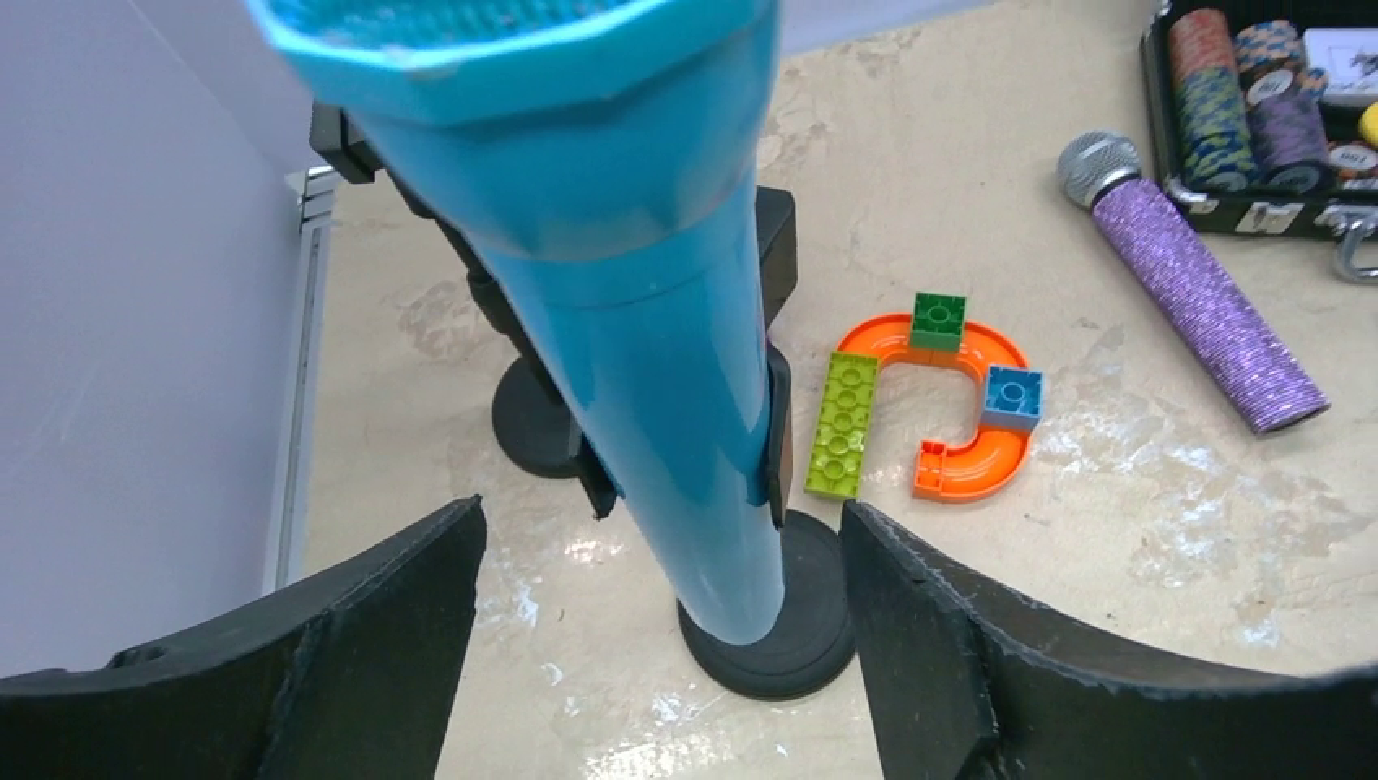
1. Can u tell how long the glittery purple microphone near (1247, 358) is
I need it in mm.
233 millimeters
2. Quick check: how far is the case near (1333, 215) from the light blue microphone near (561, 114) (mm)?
574 millimeters
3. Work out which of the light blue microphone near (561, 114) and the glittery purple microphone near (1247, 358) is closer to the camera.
The light blue microphone
